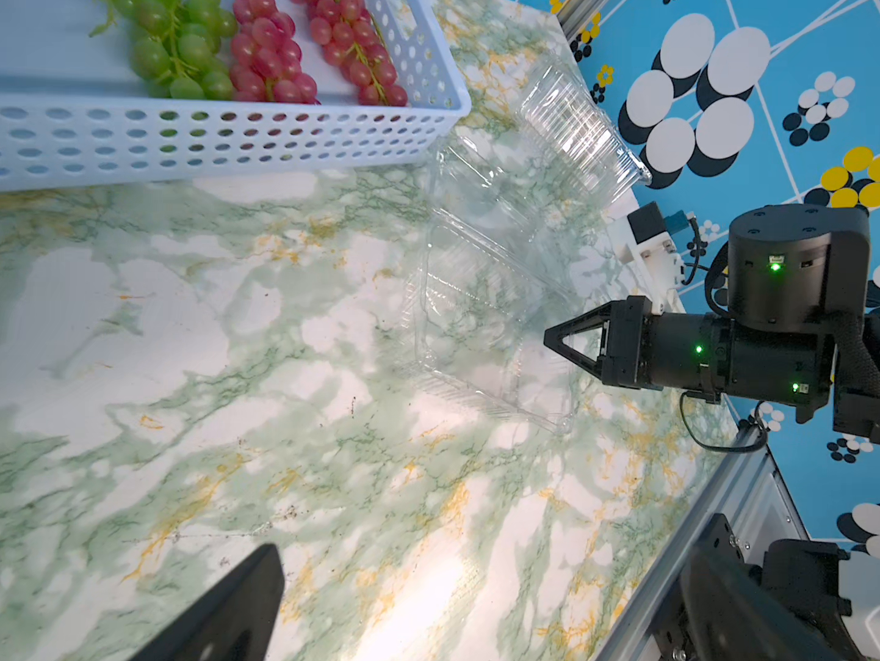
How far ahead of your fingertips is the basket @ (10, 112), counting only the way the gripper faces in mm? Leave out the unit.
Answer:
139
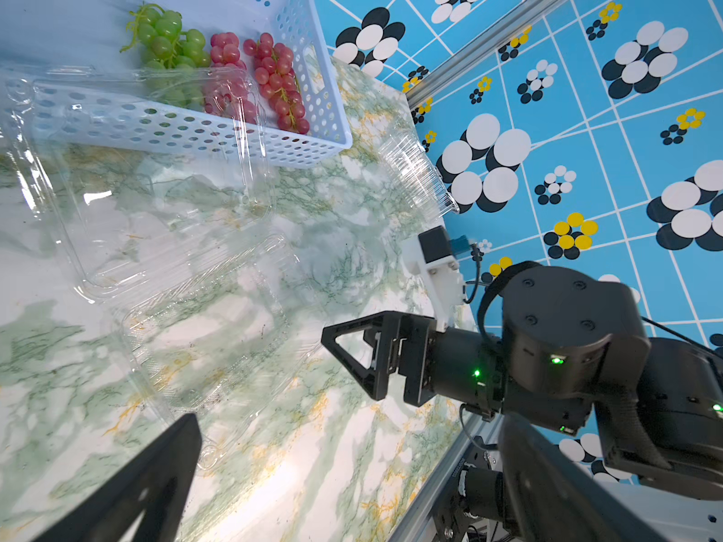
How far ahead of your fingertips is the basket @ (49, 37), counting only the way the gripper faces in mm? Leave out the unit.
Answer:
254
